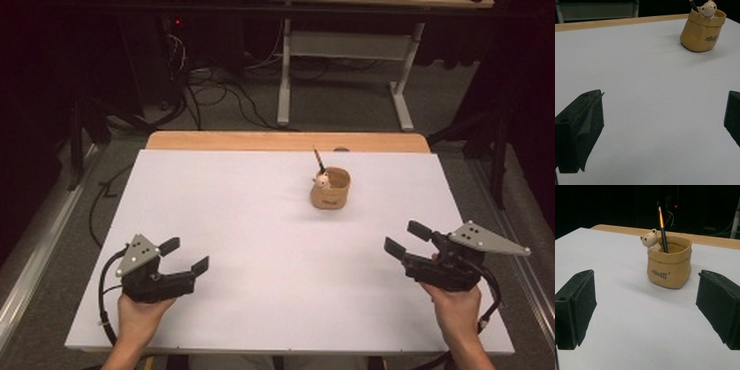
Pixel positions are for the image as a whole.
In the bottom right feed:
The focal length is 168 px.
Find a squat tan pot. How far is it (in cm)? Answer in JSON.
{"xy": [669, 263], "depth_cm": 28.1}
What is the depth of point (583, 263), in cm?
45.9
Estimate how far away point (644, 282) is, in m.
0.348
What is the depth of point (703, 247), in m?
0.423
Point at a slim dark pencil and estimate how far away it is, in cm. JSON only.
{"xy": [662, 228], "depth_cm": 31.9}
